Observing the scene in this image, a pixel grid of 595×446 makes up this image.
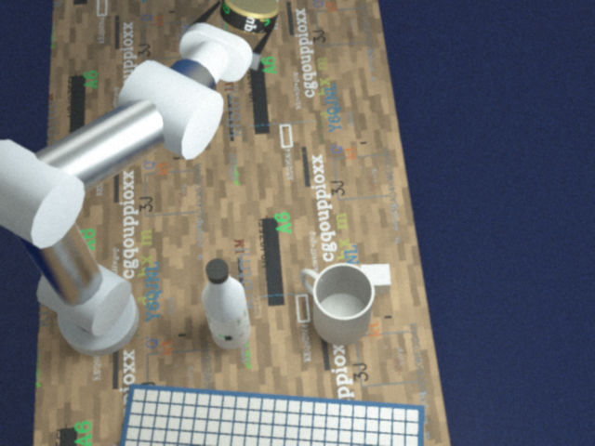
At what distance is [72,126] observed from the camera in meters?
1.572

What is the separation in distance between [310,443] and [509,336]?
2.852 feet

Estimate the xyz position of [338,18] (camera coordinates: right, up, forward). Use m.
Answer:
(0.076, 0.375, 1.672)

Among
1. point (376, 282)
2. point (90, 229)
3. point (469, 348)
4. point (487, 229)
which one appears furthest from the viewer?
point (487, 229)

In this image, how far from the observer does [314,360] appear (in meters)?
1.374

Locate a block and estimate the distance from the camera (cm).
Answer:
(378,277), 139.3 cm

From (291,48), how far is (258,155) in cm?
23.1

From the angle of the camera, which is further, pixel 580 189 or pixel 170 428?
pixel 580 189

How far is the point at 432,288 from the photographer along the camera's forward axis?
2.097 metres

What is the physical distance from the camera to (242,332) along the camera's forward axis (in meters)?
1.342

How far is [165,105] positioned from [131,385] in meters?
0.466

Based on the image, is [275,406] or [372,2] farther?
[372,2]

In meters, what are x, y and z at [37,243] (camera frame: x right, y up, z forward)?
(-0.291, -0.023, 1.023)

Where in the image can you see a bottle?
[225, 307]

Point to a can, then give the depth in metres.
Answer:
[249, 15], 1.319 metres

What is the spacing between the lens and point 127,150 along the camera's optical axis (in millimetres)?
1074

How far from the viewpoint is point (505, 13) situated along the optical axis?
8.068 ft

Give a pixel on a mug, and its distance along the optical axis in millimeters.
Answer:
(340, 300), 1413 millimeters

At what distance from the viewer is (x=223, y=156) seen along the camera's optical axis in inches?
60.64

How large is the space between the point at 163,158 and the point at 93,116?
0.153m

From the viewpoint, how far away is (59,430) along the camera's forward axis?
1.331 metres
